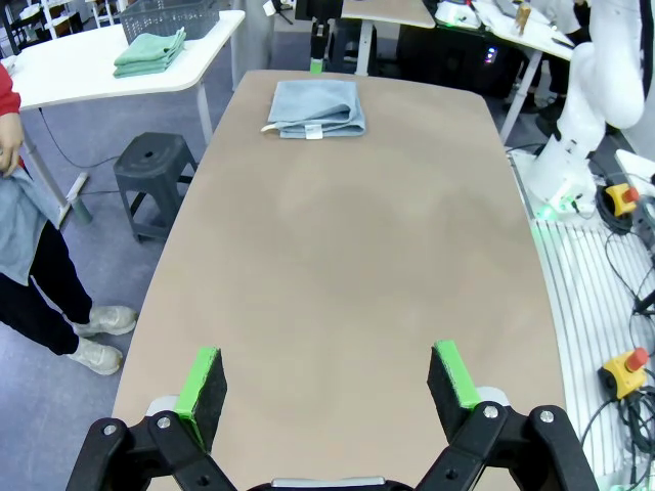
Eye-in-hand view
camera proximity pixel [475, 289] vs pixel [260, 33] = Pixel [475, 289]
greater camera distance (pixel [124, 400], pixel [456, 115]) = Pixel [456, 115]
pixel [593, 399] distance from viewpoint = 54.5cm
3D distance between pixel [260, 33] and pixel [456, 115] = 161.2cm
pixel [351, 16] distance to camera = 136.7cm
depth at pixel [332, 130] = 69.4cm
